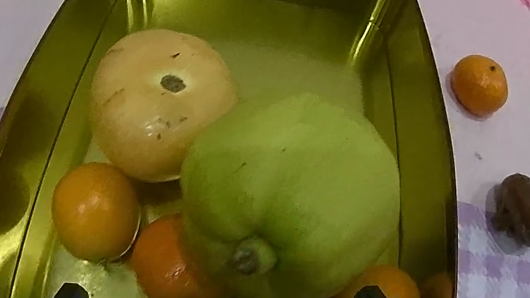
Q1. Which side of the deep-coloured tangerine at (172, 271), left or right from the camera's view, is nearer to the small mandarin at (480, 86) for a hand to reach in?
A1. right

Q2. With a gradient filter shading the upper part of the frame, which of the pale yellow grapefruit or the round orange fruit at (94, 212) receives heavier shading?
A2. the pale yellow grapefruit

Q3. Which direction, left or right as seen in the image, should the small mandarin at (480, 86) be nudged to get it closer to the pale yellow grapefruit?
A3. left

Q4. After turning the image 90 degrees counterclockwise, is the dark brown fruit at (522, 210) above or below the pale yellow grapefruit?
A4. above

